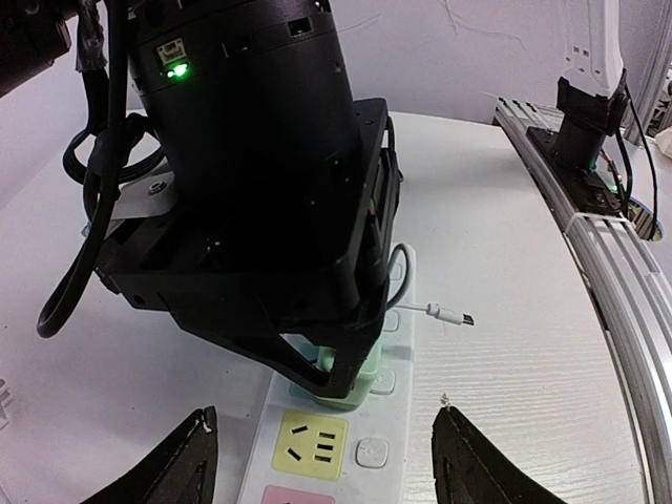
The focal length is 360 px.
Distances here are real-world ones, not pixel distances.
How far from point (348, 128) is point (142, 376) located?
216 millimetres

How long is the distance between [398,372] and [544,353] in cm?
12.3

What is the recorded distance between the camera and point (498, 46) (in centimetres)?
46.5

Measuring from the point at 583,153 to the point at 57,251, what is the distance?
0.617 m

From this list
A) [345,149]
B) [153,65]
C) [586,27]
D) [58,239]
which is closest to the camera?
[153,65]

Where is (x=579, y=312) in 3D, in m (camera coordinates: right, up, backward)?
(0.216, -0.056, -0.249)

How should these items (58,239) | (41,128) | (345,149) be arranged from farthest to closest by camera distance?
(41,128) > (58,239) > (345,149)

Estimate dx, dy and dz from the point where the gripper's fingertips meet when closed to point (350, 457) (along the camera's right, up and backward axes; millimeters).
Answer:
(12, -51, -62)

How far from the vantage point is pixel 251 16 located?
6.1 centimetres

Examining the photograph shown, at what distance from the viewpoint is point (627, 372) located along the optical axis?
7.99 inches

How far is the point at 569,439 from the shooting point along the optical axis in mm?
175

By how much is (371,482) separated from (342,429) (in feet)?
0.103

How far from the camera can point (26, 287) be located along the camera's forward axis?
0.264 metres

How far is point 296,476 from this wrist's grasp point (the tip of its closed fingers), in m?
0.080

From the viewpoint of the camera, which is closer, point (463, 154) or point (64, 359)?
point (64, 359)

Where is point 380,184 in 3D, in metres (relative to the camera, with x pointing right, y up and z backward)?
(0.016, 0.018, -0.105)

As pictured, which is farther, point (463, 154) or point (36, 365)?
point (463, 154)

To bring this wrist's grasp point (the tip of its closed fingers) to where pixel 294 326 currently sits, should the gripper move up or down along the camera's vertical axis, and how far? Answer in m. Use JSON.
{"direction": "up", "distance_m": 0.034}

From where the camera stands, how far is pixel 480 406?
0.655 ft

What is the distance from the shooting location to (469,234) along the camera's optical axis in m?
0.318

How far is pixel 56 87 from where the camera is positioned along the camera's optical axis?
0.454 m

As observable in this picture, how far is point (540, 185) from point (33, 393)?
558 mm

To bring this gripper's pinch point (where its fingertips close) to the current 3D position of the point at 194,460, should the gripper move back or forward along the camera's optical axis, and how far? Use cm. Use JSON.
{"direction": "back", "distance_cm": 1.8}

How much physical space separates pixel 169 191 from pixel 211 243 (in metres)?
0.030

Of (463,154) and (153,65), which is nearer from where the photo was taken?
(153,65)

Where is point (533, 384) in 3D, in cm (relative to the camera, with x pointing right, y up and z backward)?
(14.4, -9.6, -20.7)

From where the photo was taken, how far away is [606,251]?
28.6 centimetres
